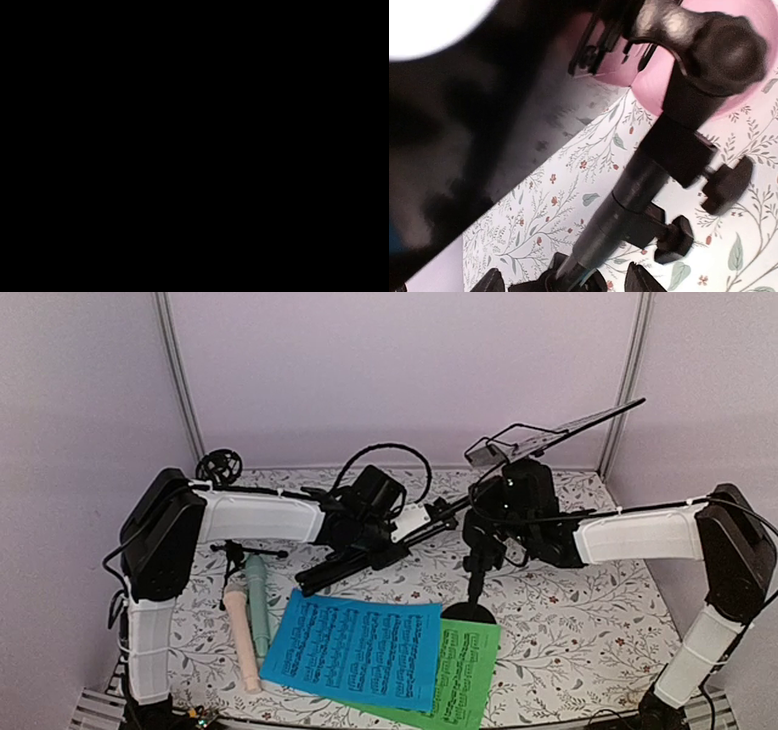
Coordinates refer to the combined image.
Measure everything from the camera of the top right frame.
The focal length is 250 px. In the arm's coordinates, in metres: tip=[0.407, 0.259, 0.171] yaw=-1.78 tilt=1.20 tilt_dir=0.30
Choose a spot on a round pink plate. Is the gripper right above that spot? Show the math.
Round pink plate: at (756, 19)
Going straight down, the gripper lands at: (706, 263)
Offset right in the picture ≈ 0.144 m
Offset up in the picture ≈ 0.205 m
Picture right, in the arm's axes = (cos(yaw), sin(yaw)) = (cos(-1.78), sin(-1.78)) = (-0.208, -0.978)
Picture up, in the arm's axes = (-sin(yaw), cos(yaw)) = (0.978, -0.208)
Move = offset right × picture right + offset up × picture up = 0.144 × (-0.208, -0.978) + 0.205 × (0.978, -0.208) = (0.171, -0.183) m
Goal = tip + move = (0.407, 0.259) + (0.171, -0.183) = (0.578, 0.076) m
Distance to move = √(0.171² + (-0.183)²) = 0.250 m
Lined up (within 0.02 m)? 0.250 ≥ 0.02, so no
